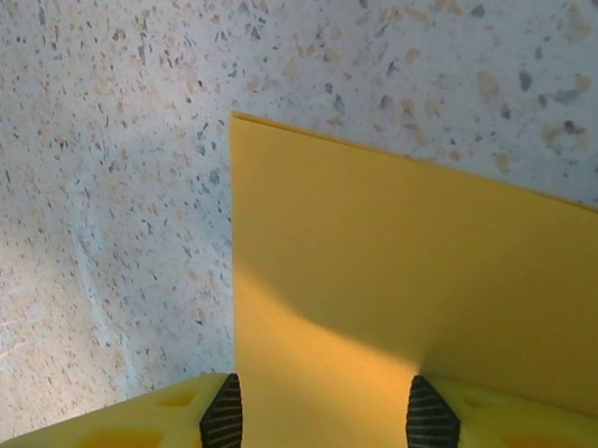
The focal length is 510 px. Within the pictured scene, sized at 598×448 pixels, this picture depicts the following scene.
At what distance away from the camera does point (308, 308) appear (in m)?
0.11

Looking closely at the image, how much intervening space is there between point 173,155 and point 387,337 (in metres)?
0.07

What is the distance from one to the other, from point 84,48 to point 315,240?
0.09 meters

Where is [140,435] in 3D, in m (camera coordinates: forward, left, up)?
(0.072, 0.022, -0.029)

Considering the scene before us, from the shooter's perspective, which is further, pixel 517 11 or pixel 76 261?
pixel 76 261

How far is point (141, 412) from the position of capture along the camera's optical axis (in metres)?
0.08

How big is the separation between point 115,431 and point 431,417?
0.158 ft

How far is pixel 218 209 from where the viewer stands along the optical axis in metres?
0.12

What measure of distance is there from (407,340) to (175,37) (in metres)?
0.08

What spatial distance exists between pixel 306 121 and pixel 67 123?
0.10 m

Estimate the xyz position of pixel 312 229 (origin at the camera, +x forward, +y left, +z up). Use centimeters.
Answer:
(9.9, -0.3, -0.1)

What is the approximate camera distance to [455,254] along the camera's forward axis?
0.257 ft

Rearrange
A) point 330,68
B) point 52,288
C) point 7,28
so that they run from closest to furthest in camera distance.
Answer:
point 330,68
point 7,28
point 52,288

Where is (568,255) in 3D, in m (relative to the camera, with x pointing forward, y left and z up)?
(0.067, -0.036, -0.004)

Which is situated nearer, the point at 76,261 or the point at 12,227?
the point at 76,261

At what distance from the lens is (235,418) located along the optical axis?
95 millimetres

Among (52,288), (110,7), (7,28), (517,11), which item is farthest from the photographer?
(52,288)

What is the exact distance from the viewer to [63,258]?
0.646 ft

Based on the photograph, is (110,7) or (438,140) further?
(110,7)

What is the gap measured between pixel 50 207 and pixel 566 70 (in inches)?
7.14

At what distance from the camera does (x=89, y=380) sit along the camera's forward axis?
0.22 m

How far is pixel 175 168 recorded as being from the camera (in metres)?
0.13

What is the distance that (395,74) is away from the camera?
7.7cm
